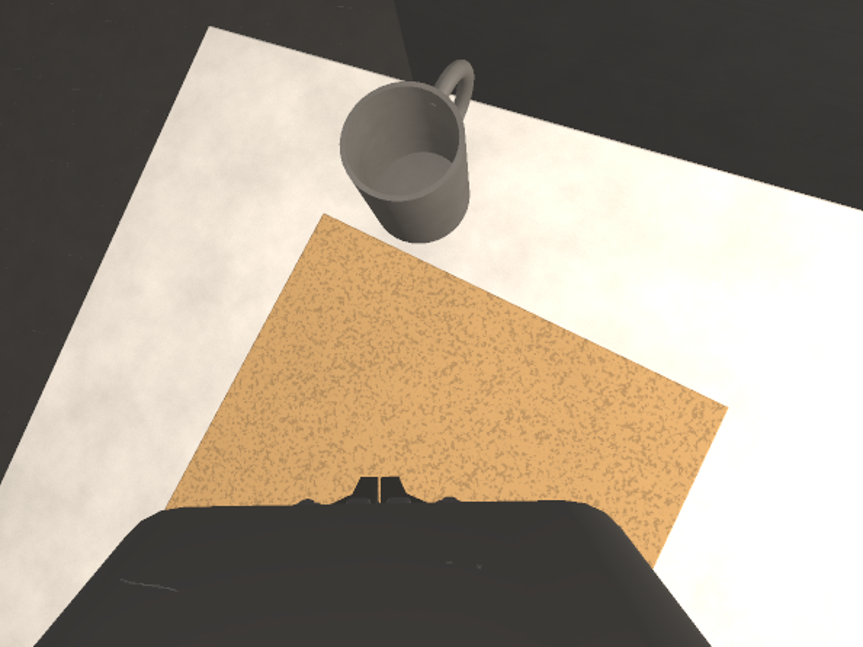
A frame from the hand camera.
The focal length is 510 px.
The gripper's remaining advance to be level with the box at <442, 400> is 0.074 m.
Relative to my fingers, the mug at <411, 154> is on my right.
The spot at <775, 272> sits 0.282 m from the gripper's fingertips.
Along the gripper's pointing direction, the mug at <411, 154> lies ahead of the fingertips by 0.206 m.
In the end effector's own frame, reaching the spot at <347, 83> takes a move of 0.026 m left, 0.189 m up and 0.236 m forward.
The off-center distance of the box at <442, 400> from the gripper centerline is 0.028 m right.
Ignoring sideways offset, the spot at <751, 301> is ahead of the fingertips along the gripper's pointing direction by 0.142 m.
